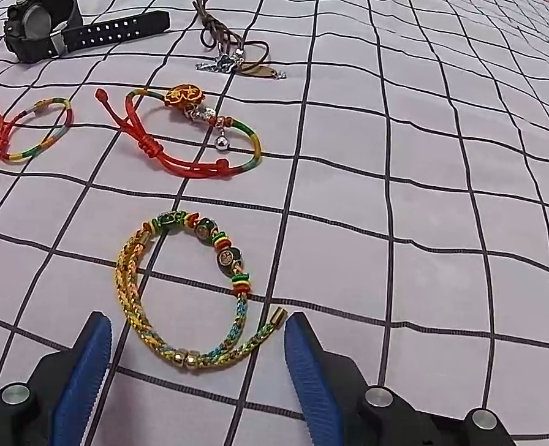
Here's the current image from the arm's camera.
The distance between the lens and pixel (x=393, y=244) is 16 cm.
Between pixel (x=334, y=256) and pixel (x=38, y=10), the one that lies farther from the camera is pixel (x=38, y=10).
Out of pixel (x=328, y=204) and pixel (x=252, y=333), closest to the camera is pixel (x=252, y=333).
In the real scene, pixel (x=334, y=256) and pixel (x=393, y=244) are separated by 3 cm, point to point.
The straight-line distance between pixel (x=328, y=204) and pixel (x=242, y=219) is 4 cm.
